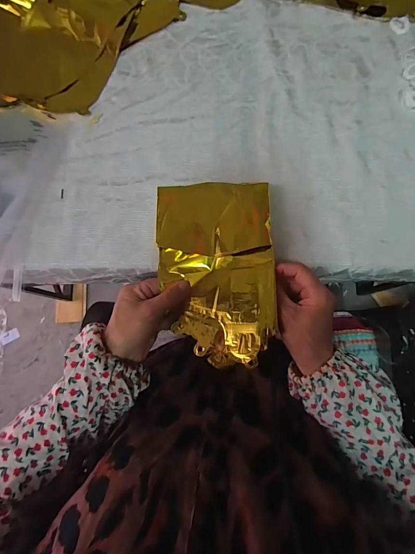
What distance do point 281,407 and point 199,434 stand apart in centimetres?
9.6

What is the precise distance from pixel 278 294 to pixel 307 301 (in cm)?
3.1

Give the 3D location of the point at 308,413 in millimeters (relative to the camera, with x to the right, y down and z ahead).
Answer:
(111, 148, 331)

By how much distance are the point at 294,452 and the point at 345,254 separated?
0.22m

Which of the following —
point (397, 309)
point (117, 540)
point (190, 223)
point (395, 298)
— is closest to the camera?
point (117, 540)

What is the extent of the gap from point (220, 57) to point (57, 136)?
261 mm

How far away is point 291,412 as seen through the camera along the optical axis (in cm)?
33.1

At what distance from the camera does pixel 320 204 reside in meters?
0.38

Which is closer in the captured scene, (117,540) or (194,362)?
(117,540)

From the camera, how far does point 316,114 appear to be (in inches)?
16.23

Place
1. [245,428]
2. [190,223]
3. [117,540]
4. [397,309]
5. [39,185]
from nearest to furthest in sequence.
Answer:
[117,540]
[245,428]
[190,223]
[39,185]
[397,309]

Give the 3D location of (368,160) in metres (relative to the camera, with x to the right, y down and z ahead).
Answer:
(0.214, -0.155, 0.390)

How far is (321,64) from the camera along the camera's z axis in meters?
0.43

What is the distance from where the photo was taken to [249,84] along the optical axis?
42.9cm

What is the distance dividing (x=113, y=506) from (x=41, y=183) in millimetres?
367

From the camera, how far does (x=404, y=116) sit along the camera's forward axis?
39.9 cm

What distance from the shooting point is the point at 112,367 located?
310 millimetres

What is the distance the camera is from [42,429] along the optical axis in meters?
0.32

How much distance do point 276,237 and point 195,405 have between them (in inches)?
8.57

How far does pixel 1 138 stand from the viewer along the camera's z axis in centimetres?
42.0

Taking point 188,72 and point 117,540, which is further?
point 188,72

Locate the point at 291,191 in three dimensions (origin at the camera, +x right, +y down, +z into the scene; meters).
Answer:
(0.108, -0.109, 0.382)

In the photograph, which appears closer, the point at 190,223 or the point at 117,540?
the point at 117,540
